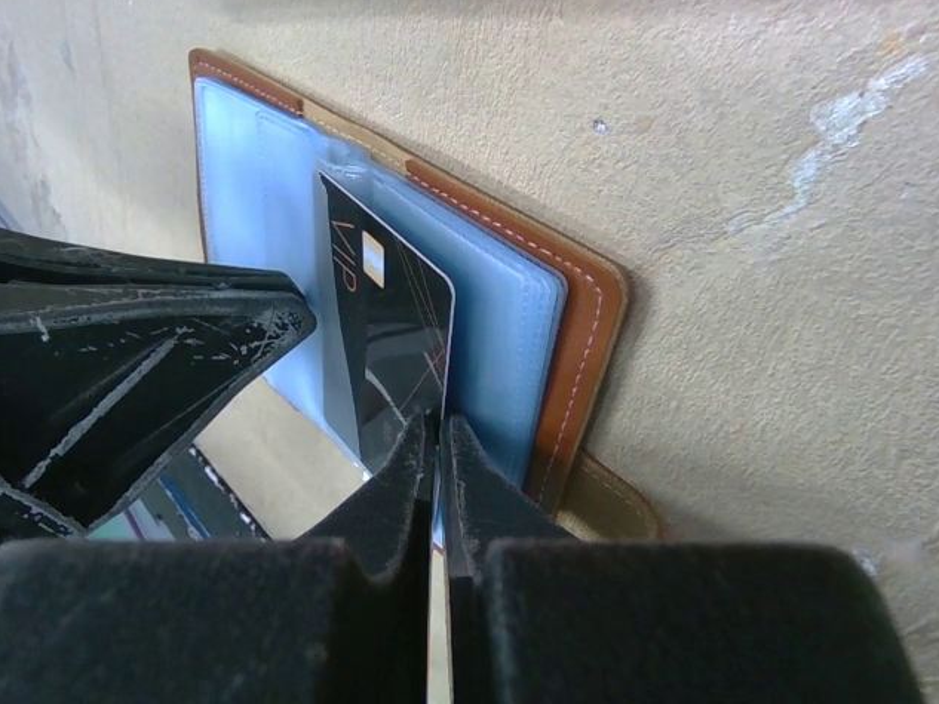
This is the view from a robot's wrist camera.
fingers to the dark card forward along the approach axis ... 21 mm
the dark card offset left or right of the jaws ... left: 10 mm
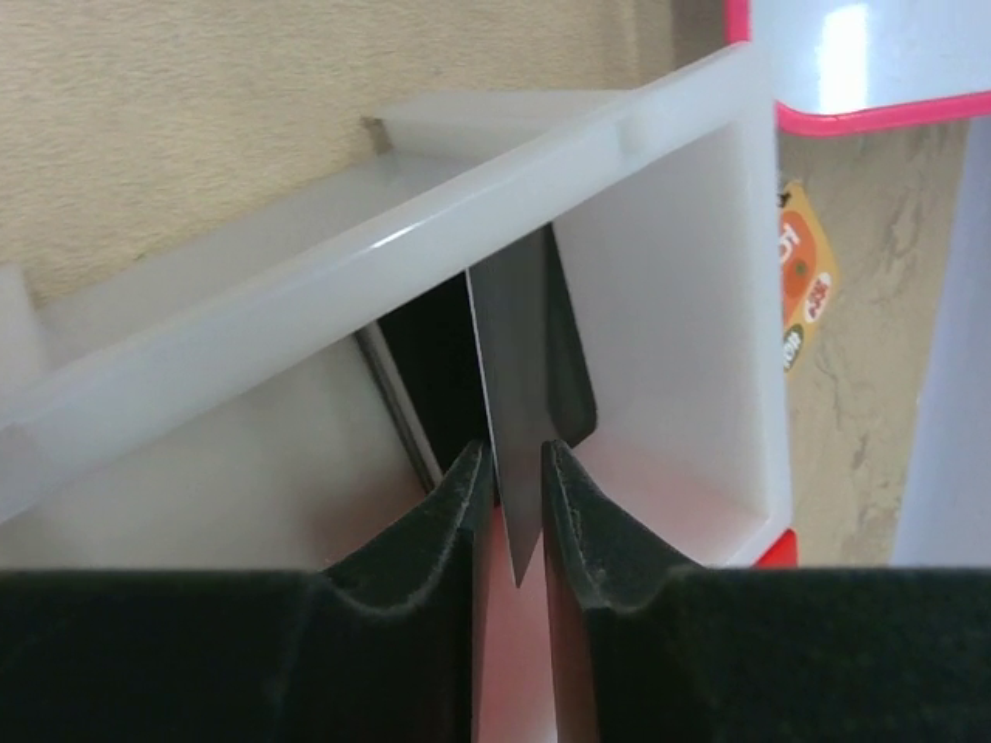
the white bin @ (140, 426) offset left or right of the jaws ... left: 39 mm
